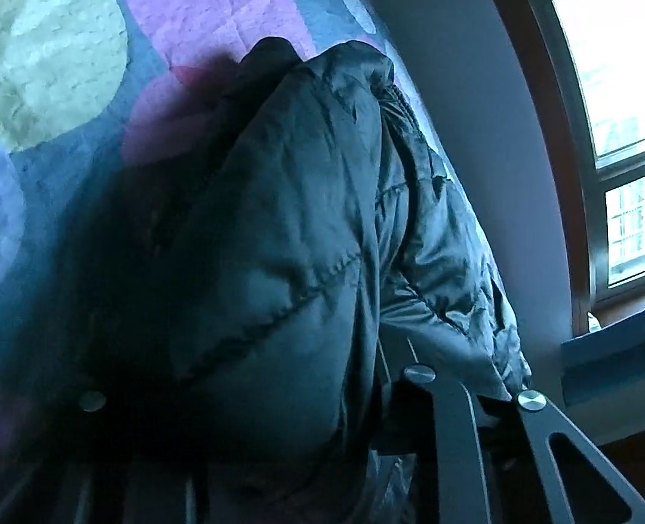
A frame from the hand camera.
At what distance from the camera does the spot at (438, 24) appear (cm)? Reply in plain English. It's roughly 50.4cm from the lens.
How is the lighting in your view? Dim, with a bright window
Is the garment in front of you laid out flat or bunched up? The garment is bunched up and wrinkled.
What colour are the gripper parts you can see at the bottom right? Dark grey or black
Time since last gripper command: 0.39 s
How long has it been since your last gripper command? It has been 0.39 s since my last gripper command.
